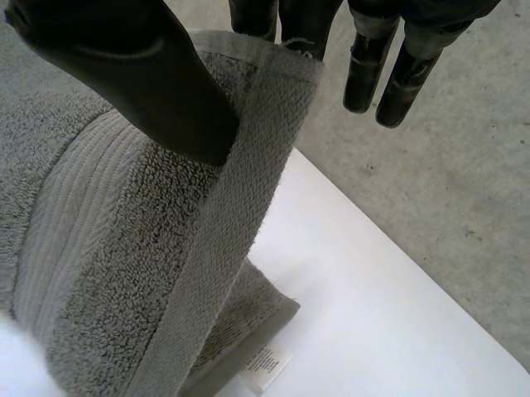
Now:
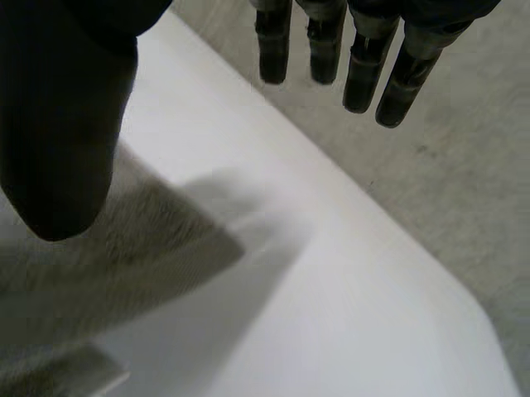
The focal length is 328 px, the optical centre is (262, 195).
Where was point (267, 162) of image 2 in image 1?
[332, 248]
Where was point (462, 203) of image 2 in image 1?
[510, 283]
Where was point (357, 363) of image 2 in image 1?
out of view
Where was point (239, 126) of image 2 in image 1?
[311, 218]
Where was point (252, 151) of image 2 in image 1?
[321, 240]
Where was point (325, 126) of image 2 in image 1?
[383, 208]
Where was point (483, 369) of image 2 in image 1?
out of view
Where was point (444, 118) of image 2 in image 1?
[488, 209]
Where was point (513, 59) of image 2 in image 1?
out of view
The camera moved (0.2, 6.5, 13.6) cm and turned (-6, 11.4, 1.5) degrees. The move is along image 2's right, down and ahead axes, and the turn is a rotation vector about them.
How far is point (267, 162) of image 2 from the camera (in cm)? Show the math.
Match in image 1: (332, 248)
Lens distortion: small
Without the rotation = (332, 248) rotated by (6, -11.4, -1.5) degrees = (266, 211)
Parallax in y = 211 − 162 = 49 px
Pixels from centre = 211 − 195 = 16 px
Depth = (focal length × move down − pixels from centre × move ahead) / parallax = (328 × 6.5 − 16 × 13.6) / 49 = (2132 − 217.6) / 49 = 1914.4 / 49 = 39.1 cm
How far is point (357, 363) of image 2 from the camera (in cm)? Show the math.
Match in image 1: out of view, so can't triangulate
Estimated depth ≈ 22.6 cm
